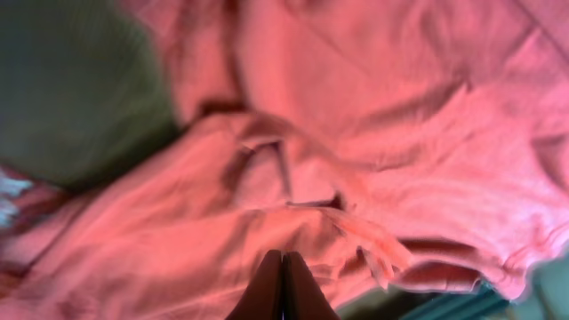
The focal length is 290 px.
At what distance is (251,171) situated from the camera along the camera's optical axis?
0.232 metres

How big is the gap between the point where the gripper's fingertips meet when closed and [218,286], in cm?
23.0

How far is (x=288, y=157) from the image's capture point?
0.218 metres

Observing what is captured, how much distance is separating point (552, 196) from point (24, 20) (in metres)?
0.422

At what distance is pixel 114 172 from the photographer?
10.60 inches

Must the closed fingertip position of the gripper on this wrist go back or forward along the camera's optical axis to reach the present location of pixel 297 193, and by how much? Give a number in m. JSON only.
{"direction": "forward", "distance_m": 0.134}

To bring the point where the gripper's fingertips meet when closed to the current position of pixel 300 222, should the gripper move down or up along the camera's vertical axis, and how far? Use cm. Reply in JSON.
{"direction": "down", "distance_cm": 2.5}

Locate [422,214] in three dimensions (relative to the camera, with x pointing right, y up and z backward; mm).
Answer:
(123, -48, -250)

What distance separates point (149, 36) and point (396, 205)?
0.771 feet

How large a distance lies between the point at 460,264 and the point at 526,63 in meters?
0.184

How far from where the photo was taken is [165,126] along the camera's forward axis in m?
0.238

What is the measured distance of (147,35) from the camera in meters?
0.202

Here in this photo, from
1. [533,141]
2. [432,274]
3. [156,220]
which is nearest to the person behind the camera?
[533,141]

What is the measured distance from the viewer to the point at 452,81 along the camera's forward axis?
0.194 meters

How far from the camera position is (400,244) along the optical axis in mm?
266

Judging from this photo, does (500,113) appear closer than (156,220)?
Yes

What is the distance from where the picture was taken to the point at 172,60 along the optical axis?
0.209m

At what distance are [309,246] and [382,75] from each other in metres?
0.166

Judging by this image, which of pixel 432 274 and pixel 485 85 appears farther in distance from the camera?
pixel 432 274

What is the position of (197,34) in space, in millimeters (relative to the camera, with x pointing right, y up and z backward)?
(-57, 85, -196)

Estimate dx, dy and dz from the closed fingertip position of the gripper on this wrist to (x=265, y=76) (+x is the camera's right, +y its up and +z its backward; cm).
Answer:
(-1.1, 9.2, -10.4)

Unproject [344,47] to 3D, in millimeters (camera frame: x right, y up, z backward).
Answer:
(40, 72, -185)

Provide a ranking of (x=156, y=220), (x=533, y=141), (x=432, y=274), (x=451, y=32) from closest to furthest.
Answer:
(x=451, y=32)
(x=533, y=141)
(x=156, y=220)
(x=432, y=274)

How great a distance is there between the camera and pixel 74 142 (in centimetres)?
25.7

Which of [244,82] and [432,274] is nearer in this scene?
[244,82]

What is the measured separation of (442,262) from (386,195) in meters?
0.101

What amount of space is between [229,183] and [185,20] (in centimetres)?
12.8
